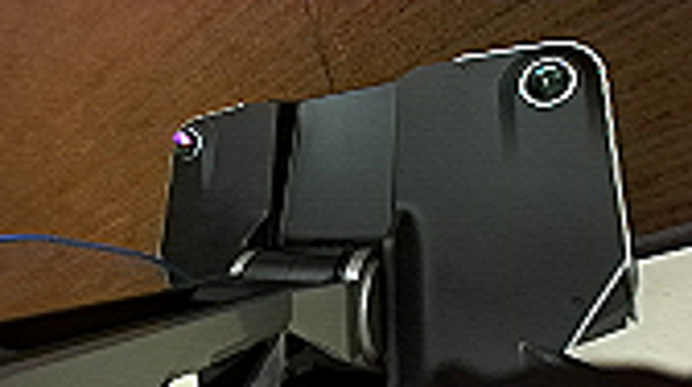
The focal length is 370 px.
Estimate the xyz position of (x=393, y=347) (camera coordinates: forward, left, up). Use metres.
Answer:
(0.424, -0.055, -0.176)

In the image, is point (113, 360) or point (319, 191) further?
point (319, 191)

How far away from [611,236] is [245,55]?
824mm

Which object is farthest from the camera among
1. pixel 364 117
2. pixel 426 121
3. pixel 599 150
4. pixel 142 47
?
pixel 142 47

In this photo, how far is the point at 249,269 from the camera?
0.416m

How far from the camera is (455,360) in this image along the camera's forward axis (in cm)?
40.8

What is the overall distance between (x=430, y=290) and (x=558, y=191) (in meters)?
0.173

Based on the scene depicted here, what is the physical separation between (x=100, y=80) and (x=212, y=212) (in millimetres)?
723

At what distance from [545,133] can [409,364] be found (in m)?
0.295

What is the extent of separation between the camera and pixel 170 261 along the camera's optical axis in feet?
2.031

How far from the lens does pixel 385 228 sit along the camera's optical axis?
1.567ft

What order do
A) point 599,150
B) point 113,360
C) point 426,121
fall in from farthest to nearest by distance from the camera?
point 426,121
point 599,150
point 113,360

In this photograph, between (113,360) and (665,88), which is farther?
(665,88)

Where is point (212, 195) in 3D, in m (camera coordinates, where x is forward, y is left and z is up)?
(0.598, 0.214, -0.004)

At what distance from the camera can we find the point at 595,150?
381 millimetres

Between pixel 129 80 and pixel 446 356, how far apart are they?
104.5 centimetres

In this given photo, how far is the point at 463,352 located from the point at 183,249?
0.450 m

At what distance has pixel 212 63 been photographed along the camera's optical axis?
3.032 feet

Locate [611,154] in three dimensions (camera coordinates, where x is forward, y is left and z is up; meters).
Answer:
(0.372, -0.267, 0.039)

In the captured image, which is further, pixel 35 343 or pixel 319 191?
pixel 319 191

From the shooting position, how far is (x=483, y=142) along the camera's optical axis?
428 millimetres

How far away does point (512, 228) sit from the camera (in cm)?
40.7

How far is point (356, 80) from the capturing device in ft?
2.643
